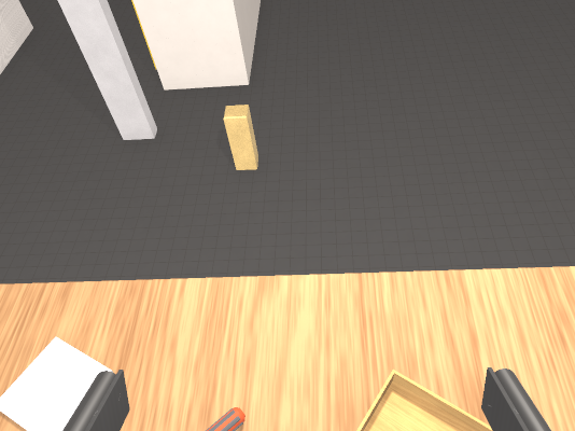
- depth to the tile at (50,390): 0.4 meters
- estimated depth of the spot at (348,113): 1.9 meters
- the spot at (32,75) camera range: 2.3 meters
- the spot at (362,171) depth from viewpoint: 1.7 meters
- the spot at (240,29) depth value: 1.9 meters
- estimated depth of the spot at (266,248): 1.5 meters
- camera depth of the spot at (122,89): 1.7 meters
